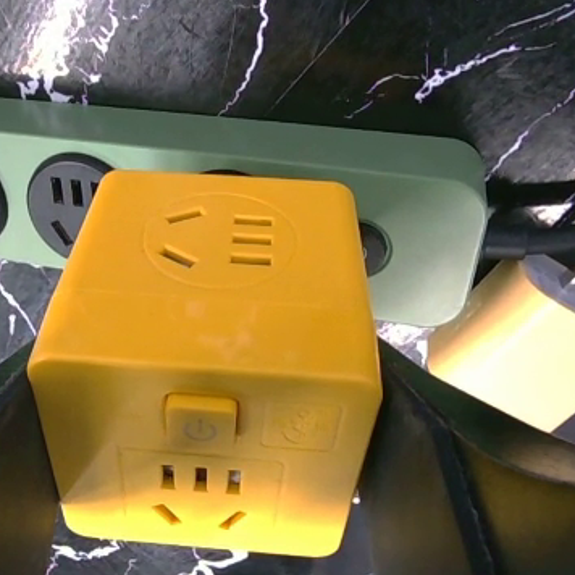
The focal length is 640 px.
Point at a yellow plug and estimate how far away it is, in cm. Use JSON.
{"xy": [205, 375], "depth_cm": 10.0}
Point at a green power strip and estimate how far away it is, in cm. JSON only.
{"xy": [419, 188], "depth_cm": 15.8}
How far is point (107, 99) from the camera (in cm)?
20.0
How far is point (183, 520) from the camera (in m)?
0.124
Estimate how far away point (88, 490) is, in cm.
12.1
